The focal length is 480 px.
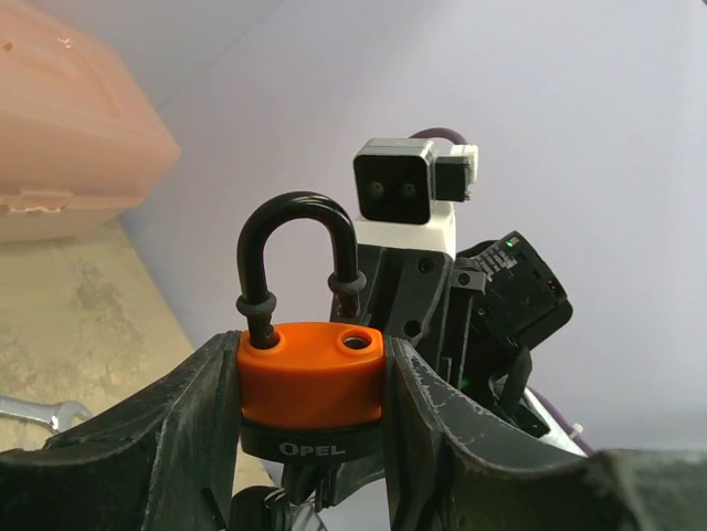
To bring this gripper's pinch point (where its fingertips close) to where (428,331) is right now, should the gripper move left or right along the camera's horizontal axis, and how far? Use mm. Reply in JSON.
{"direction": "right", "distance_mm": 48}

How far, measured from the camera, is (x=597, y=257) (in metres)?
0.712

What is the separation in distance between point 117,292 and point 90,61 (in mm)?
323

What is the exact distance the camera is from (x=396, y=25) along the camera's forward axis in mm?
779

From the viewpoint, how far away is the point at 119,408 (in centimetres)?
8.6

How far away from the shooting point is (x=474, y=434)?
0.075 m

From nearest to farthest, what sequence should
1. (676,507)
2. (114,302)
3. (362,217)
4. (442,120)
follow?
(676,507)
(362,217)
(114,302)
(442,120)

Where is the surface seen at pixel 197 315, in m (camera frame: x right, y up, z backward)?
(-0.282, -0.091, -0.847)

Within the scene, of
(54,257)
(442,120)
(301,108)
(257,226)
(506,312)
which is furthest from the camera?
(301,108)

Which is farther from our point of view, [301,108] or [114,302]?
[301,108]

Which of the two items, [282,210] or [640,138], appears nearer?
[282,210]

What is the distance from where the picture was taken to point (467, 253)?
0.330 m

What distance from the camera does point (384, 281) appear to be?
23.9 cm

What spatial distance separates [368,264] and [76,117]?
40.1cm

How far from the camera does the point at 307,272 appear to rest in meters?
0.807

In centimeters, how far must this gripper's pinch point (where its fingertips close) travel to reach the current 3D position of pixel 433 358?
10.1

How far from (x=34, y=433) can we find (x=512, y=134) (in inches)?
28.77

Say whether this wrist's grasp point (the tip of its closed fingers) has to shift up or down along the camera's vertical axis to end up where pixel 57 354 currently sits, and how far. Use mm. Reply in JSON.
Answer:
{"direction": "down", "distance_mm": 80}

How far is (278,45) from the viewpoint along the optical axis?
82.1 centimetres

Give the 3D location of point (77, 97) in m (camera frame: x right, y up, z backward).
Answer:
(-0.293, 0.177, -0.492)

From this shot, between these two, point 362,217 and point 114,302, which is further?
point 114,302

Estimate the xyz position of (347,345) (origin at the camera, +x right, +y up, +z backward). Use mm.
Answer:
(-2, -22, -132)

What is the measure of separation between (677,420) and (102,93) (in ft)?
2.910

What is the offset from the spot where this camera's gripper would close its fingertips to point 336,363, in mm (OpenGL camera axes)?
(8, 0, 25)

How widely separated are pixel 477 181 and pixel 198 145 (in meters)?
0.494

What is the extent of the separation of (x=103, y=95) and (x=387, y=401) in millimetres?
574

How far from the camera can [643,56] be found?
700mm
